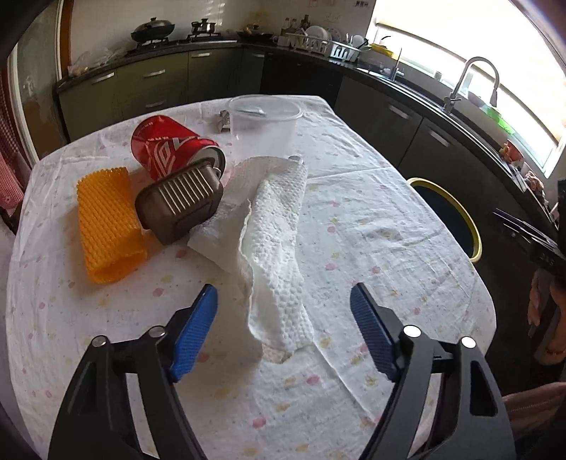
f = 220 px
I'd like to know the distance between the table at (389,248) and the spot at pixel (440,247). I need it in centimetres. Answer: 9.6
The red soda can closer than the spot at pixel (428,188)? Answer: Yes.
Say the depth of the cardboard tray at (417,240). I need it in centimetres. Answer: Not in view.
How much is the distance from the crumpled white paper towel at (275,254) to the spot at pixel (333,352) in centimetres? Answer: 8.7
